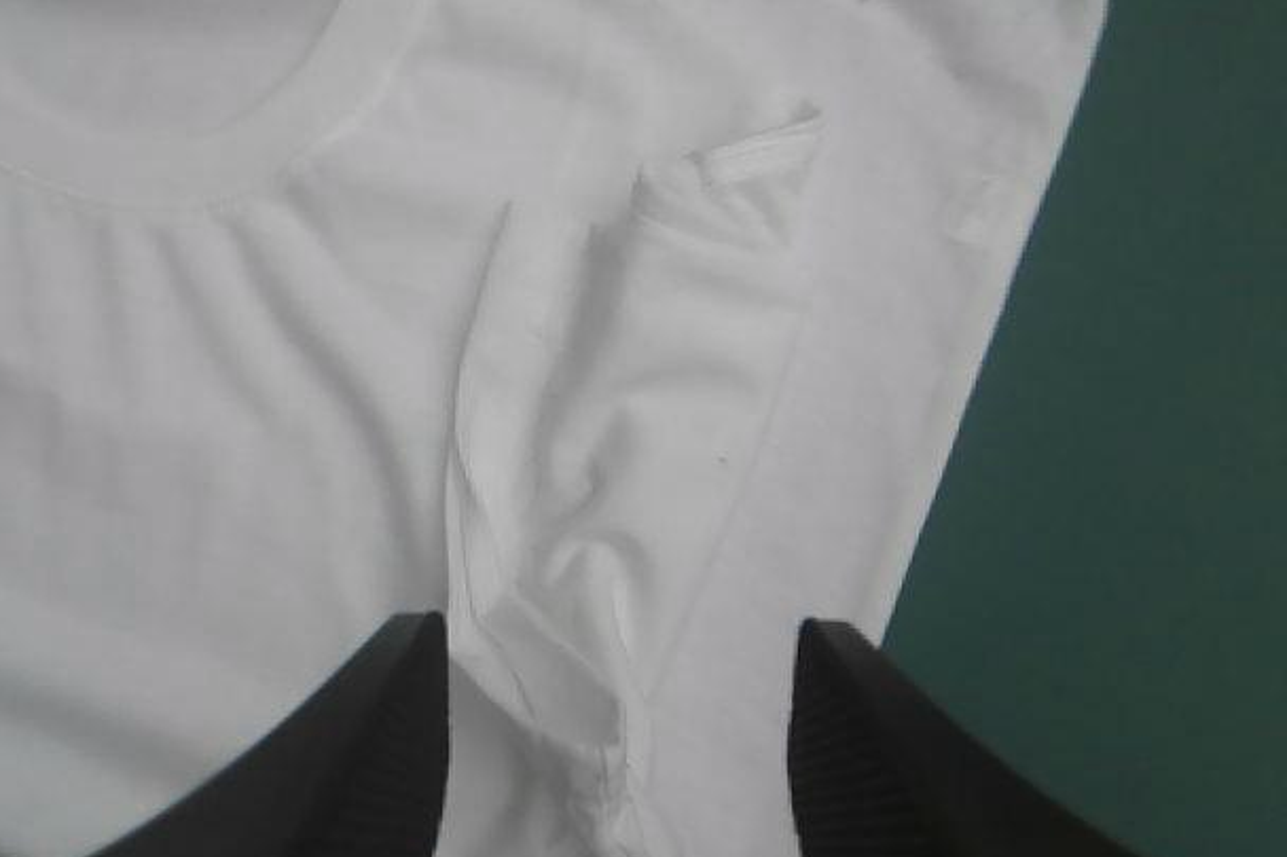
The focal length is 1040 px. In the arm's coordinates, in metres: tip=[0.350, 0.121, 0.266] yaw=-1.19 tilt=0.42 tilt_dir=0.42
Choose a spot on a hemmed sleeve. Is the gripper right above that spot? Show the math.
Hemmed sleeve: pixel (625, 354)
Where the gripper would land: (618, 563)
Offset right in the image ~ 0.000 m
Offset up in the image ~ 0.060 m
Image right, in the arm's axes = (cos(yaw), sin(yaw)) = (cos(-1.19), sin(-1.19)) = (0.372, -0.928)
Image up, in the arm's axes = (-sin(yaw), cos(yaw)) = (0.928, 0.372)
Move = offset right * image right + offset up * image up = 0.000 * (0.372, -0.928) + 0.060 * (0.928, 0.372) = (0.056, 0.022) m
Target = tip + move = (0.350, 0.121) + (0.056, 0.022) = (0.406, 0.143) m
Length of the move = sqrt(0.056**2 + 0.022**2) = 0.060 m
Lined up (within 0.02 m)? 0.060 >= 0.02, so no
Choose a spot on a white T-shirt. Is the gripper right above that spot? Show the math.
White T-shirt: pixel (377, 286)
Where the gripper would land: (618, 563)
Offset right in the image ~ -0.067 m
Offset up in the image ~ 0.075 m
Image right, in the arm's axes = (cos(yaw), sin(yaw)) = (cos(-1.19), sin(-1.19)) = (0.372, -0.928)
Image up, in the arm's axes = (-sin(yaw), cos(yaw)) = (0.928, 0.372)
Move = offset right * image right + offset up * image up = -0.067 * (0.372, -0.928) + 0.075 * (0.928, 0.372) = (0.045, 0.090) m
Target = tip + move = (0.350, 0.121) + (0.045, 0.090) = (0.395, 0.211) m
Length of the move = sqrt(0.045**2 + 0.090**2) = 0.101 m
Lined up (within 0.02 m)? 0.101 >= 0.02, so no
